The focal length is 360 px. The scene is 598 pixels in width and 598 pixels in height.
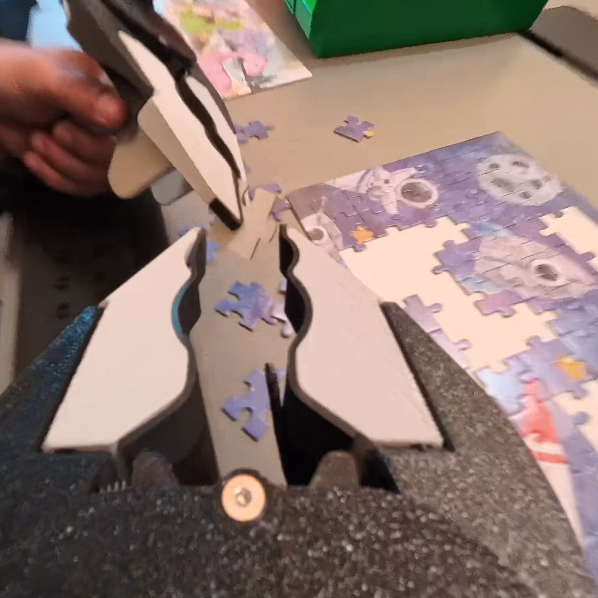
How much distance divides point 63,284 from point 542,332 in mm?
306

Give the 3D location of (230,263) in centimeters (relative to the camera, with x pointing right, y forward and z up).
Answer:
(-5.3, 26.3, 2.8)

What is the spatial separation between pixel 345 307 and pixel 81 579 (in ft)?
0.24

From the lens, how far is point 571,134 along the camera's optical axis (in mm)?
357

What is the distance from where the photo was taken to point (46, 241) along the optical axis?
22.9cm

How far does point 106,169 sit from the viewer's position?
206 millimetres

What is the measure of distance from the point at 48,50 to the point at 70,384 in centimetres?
20.9

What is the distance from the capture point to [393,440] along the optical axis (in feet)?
0.22

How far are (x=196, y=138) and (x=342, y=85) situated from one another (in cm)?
29.7

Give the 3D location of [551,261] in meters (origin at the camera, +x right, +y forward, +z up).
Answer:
(0.174, 0.282, 0.030)

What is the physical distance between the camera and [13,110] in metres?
0.18

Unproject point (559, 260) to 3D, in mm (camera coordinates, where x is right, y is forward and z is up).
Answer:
(179, 283, 30)

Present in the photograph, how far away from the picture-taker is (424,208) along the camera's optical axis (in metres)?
0.30

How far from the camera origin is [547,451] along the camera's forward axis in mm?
218

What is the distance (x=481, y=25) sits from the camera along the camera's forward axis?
432mm

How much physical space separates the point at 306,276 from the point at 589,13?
631 mm

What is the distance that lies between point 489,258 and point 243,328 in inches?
7.18

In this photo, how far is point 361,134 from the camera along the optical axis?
34.4 cm
